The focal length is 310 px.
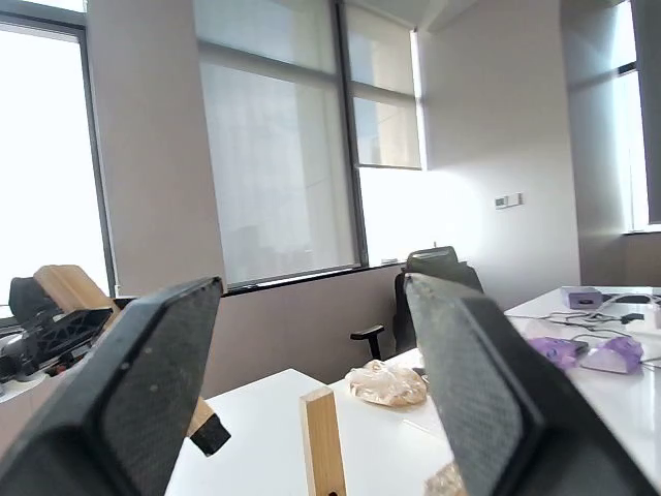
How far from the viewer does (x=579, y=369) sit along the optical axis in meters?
0.77

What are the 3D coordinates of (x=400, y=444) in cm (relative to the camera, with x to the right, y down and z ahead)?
(14.5, 33.3, 58.4)

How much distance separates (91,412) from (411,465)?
1.969 feet

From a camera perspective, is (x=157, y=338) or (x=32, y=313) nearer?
(x=157, y=338)

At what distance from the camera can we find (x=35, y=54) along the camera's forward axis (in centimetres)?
128.4

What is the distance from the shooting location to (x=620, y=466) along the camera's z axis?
42mm

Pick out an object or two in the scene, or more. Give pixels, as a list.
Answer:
- office chair (433, 260)

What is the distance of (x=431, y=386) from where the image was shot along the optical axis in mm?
87

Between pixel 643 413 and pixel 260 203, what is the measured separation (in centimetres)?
168.4

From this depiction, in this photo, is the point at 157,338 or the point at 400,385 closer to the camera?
the point at 157,338

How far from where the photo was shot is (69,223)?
1355mm

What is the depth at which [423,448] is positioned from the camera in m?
0.56

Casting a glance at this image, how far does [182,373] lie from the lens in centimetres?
7.7

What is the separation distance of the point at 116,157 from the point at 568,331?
184.8 cm

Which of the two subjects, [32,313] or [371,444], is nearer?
[32,313]

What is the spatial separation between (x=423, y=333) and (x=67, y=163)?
174.9cm

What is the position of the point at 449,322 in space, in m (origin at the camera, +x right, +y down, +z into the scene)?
(0.030, 0.014, 0.074)

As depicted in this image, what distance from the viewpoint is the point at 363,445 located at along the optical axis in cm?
59.4
